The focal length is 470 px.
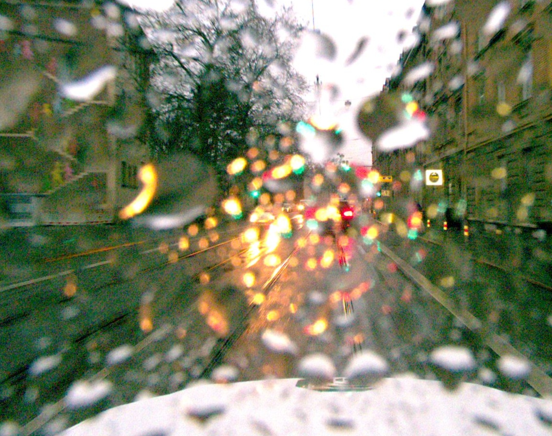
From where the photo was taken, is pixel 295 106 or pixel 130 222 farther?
pixel 130 222

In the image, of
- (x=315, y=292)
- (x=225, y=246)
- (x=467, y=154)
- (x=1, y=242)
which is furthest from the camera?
(x=1, y=242)

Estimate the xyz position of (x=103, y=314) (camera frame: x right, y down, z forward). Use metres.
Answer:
(-2.35, 1.31, 6.91)

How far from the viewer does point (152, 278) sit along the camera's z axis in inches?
392

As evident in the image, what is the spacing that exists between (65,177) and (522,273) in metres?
27.4

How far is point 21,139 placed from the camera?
97.8ft

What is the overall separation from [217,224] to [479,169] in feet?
61.1

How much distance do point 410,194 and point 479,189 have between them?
64.5ft

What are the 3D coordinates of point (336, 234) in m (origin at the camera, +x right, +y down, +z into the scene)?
(3.08, 0.77, 22.95)

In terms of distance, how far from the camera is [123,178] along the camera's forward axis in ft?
109

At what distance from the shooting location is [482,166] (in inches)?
842

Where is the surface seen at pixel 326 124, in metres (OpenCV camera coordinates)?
(4.83, -8.42, 42.24)

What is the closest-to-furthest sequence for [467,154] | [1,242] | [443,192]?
[467,154] → [1,242] → [443,192]

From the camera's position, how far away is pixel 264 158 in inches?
2573

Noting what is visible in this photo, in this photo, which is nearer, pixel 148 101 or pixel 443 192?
pixel 148 101

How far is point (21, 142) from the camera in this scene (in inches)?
1173

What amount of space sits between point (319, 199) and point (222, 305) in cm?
1644

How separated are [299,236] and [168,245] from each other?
6.87 meters

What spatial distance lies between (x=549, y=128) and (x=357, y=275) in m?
9.02

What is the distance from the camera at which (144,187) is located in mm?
41225

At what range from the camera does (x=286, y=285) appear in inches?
343

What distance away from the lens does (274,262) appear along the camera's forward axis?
12113mm
